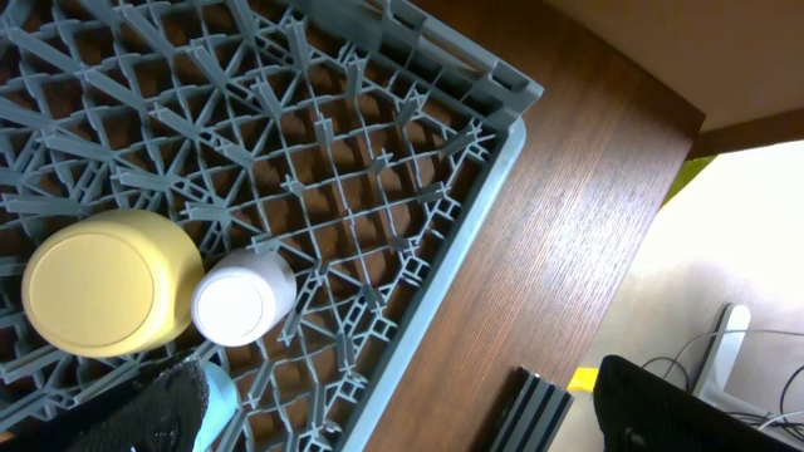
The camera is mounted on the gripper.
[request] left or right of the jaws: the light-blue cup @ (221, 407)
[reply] left
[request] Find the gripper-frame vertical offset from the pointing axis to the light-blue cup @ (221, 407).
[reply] down by 8.0 inches
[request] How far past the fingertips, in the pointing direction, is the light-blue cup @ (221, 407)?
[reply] about 6.6 inches
